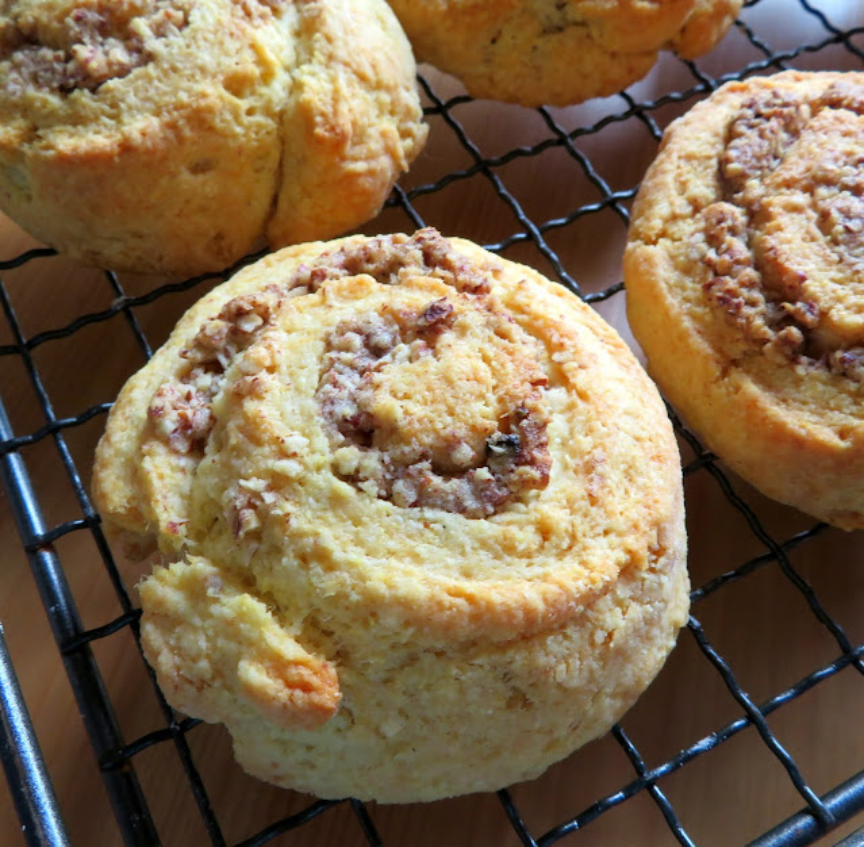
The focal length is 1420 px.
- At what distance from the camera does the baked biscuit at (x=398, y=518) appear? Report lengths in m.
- 0.173 m.
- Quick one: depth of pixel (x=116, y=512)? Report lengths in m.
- 0.182 m.
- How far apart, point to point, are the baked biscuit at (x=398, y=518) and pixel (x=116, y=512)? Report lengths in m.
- 0.038 m.
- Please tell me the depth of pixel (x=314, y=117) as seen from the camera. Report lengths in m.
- 0.217 m.
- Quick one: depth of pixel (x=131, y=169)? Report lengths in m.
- 0.210 m.
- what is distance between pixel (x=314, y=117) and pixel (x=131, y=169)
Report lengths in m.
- 0.029 m.
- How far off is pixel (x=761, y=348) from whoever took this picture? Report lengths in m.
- 0.205 m.
